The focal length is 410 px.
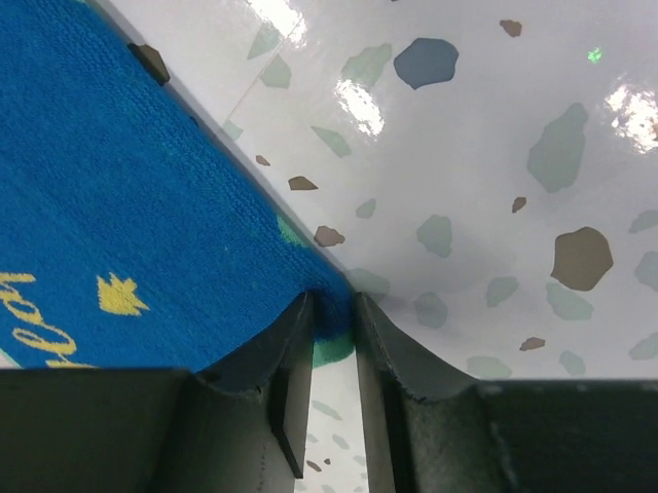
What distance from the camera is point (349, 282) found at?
148mm

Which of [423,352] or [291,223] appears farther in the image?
[291,223]

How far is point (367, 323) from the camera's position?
112mm

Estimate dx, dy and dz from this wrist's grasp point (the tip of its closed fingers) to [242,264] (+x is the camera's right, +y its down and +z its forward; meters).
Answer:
(-0.035, -0.013, 0.006)

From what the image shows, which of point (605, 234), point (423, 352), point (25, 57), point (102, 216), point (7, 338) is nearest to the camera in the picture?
point (423, 352)

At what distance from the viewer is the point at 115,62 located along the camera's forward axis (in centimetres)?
12.4

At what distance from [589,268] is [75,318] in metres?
0.234

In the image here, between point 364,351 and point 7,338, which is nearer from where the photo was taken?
point 364,351

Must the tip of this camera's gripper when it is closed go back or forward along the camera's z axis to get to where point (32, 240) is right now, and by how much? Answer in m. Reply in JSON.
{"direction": "forward", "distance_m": 0.037}

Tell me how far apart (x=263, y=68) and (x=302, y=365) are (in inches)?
3.34

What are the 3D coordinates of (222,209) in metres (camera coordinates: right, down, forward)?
(-0.041, -0.016, 0.144)

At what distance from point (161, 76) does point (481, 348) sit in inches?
5.60

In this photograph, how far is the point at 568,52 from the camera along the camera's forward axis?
0.300 feet

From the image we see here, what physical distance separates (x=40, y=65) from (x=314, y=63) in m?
0.097

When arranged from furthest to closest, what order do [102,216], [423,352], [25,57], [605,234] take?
[102,216]
[25,57]
[605,234]
[423,352]

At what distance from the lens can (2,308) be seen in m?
0.232

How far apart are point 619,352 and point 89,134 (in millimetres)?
194

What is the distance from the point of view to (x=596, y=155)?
101 mm

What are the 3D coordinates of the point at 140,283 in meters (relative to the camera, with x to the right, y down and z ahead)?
(-0.087, 0.014, 0.177)

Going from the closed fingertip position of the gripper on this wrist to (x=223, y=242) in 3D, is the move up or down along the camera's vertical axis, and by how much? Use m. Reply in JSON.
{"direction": "up", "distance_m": 0.022}

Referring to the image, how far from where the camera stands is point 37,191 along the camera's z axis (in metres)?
0.167

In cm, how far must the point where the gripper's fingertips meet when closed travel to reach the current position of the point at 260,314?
3.6

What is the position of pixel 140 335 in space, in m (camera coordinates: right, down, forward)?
(-0.099, 0.042, 0.202)

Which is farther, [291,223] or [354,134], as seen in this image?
[291,223]

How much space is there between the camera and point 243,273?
15.8 centimetres

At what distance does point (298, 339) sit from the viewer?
3.80 inches

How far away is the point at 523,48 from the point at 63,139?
155 millimetres
